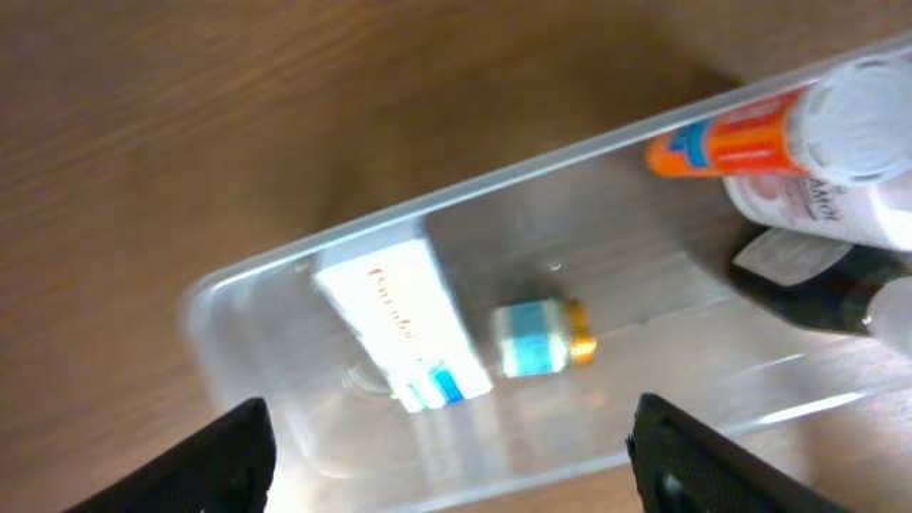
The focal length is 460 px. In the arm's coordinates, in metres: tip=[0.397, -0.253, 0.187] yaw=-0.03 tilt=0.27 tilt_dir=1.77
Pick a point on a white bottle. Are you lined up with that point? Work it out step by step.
White bottle: pixel (857, 214)
Going straight down, the gripper lands at: (475, 251)
Error right in the image ≈ 0.150 m
Error up in the image ≈ 0.035 m
Image right, in the arm's axes = (cos(yaw), sin(yaw)) = (cos(-0.03), sin(-0.03)) = (1.000, -0.030)
Image up, in the arm's axes = (-sin(yaw), cos(yaw)) = (0.030, 1.000)
Move = error right × image right + error up × image up = 0.150 × (1.000, -0.030) + 0.035 × (0.030, 1.000) = (0.151, 0.031) m
Target = tip + move = (0.397, -0.253) + (0.151, 0.031) = (0.548, -0.222) m
Length of the move = √(0.151² + 0.031²) = 0.154 m
Lined up (within 0.02 m)? 0.154 ≥ 0.02, so no
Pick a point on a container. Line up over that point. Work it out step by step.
Container: pixel (824, 133)
Going straight down, the gripper lands at: (475, 251)
Error right in the image ≈ 0.100 m
Error up in the image ≈ 0.061 m
Image right, in the arm's axes = (cos(yaw), sin(yaw)) = (cos(-0.03), sin(-0.03)) = (1.000, -0.030)
Image up, in the arm's axes = (-sin(yaw), cos(yaw)) = (0.030, 1.000)
Move = error right × image right + error up × image up = 0.100 × (1.000, -0.030) + 0.061 × (0.030, 1.000) = (0.102, 0.058) m
Target = tip + move = (0.397, -0.253) + (0.102, 0.058) = (0.499, -0.195) m
Length of the move = √(0.102² + 0.058²) = 0.117 m
Lined up already (within 0.02 m)? 0.117 ≥ 0.02, so no
